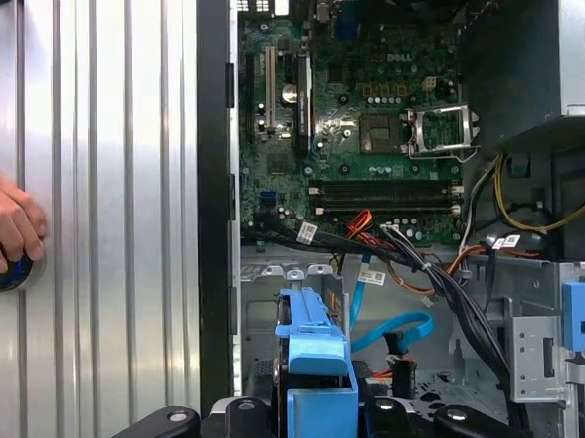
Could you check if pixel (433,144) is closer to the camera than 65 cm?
Yes.
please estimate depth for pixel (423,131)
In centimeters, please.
42.7 cm.
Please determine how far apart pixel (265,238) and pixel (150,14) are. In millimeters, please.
290 mm.
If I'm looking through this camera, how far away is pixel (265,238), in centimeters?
36.9 cm.
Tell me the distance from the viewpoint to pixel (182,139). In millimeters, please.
436 mm.
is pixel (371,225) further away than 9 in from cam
Yes.
